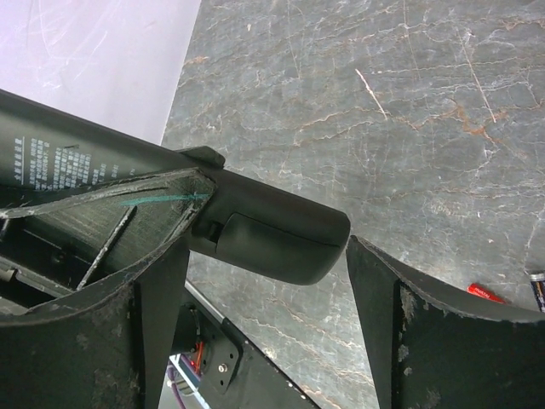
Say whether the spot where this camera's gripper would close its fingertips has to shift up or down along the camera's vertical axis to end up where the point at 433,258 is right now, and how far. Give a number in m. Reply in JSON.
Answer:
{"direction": "down", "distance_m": 0.027}

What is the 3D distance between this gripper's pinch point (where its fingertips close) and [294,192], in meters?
0.24

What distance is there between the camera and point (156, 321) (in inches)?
4.30

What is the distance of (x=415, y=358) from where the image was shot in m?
0.08

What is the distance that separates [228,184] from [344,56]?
271mm

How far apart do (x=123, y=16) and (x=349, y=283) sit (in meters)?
0.54

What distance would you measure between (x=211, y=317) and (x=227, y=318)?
0.03 m

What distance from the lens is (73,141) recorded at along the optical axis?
0.14m

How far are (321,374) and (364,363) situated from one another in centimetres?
5.3

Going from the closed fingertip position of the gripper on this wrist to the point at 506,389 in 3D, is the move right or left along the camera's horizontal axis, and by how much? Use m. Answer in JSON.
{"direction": "right", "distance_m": 0.043}

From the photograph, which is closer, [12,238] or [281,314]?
[12,238]

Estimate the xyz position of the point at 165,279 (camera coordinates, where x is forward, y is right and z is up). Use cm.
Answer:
(12.0, -3.8, -2.7)

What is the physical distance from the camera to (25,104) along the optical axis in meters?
0.13

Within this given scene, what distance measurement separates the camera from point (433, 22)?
295 millimetres

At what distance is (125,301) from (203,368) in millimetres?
409

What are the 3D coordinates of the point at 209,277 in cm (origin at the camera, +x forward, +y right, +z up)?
(47.0, -8.7, -10.2)

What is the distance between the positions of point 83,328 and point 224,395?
0.41 m

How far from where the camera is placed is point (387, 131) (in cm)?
31.4

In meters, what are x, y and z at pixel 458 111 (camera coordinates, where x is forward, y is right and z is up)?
(0.275, 0.156, 0.078)

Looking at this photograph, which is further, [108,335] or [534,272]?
[534,272]

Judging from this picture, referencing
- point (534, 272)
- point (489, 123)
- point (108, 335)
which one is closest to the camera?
point (108, 335)

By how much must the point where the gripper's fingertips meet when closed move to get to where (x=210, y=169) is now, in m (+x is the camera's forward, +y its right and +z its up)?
(0.001, -0.025, 0.034)

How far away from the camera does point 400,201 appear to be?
0.30 metres

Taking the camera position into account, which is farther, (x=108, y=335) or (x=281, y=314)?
(x=281, y=314)

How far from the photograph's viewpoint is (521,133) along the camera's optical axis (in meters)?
0.24

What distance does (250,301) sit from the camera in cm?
41.2

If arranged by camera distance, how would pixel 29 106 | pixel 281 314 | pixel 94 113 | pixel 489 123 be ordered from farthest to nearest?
pixel 94 113, pixel 281 314, pixel 489 123, pixel 29 106
